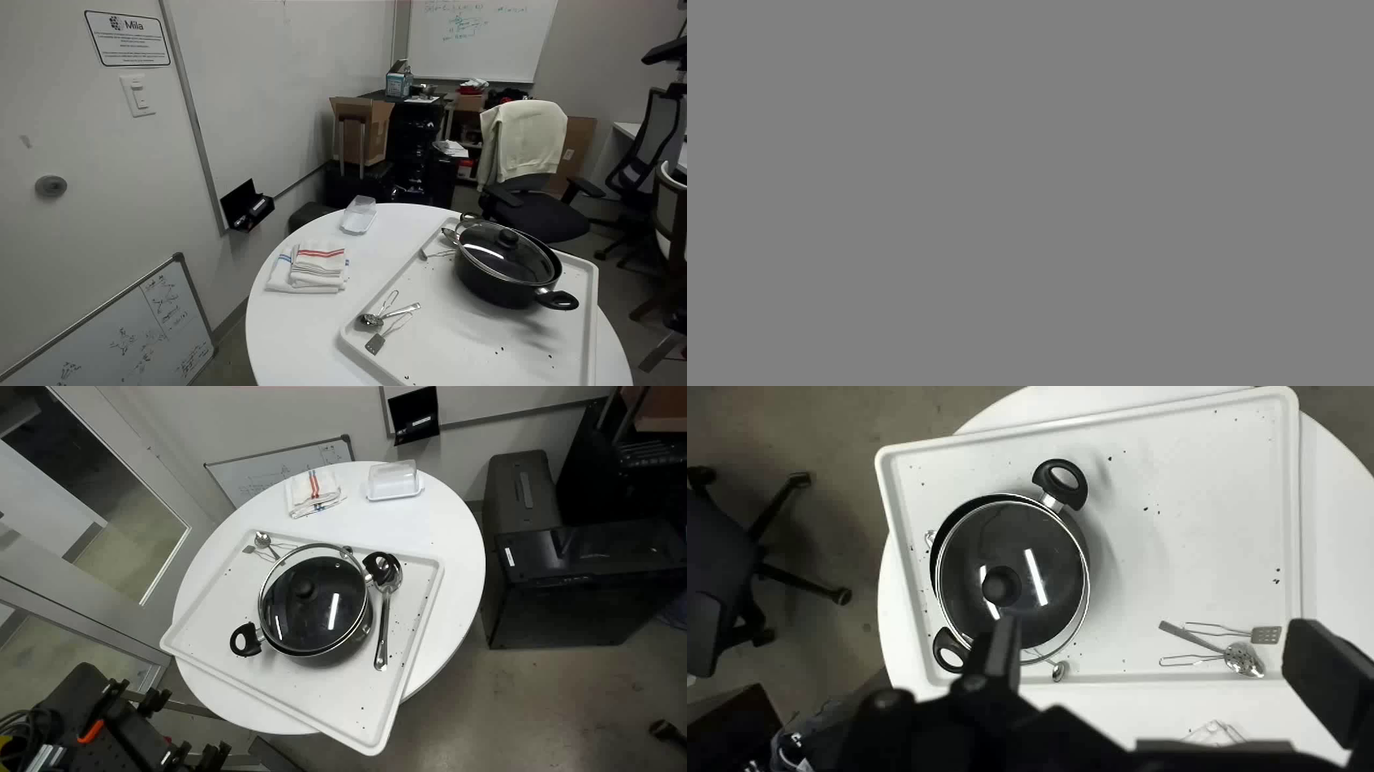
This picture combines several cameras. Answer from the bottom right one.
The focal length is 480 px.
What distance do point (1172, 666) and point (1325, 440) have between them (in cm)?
40.9

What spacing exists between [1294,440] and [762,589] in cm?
210.1

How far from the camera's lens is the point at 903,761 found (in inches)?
3.61

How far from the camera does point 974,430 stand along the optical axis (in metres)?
0.79

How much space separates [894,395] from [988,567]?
45.30 inches

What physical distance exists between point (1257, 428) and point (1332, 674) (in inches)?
25.18

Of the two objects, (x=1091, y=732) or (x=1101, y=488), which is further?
(x=1101, y=488)

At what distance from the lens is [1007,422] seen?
2.514 ft

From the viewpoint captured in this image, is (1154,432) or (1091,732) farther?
(1154,432)

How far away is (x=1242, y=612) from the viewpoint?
0.74m

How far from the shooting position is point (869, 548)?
1910mm

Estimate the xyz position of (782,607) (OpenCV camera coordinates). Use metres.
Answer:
(-1.043, 0.123, 2.111)

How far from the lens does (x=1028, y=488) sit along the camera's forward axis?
79.4 centimetres

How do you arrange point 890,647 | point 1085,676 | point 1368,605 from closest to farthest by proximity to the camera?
point 1368,605, point 1085,676, point 890,647

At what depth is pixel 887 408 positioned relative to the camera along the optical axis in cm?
172.4

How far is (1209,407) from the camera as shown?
0.67m

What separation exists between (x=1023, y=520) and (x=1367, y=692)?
0.68 m

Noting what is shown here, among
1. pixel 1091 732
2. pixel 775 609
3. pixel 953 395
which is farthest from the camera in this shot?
pixel 775 609

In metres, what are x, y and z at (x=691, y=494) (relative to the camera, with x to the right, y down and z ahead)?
(-0.958, -0.239, 1.433)

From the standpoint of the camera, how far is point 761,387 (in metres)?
1.83

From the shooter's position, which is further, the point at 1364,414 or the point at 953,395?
the point at 953,395

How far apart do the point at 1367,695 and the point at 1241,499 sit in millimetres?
647

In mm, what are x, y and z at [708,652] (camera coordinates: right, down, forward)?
(-889, 203, 1399)
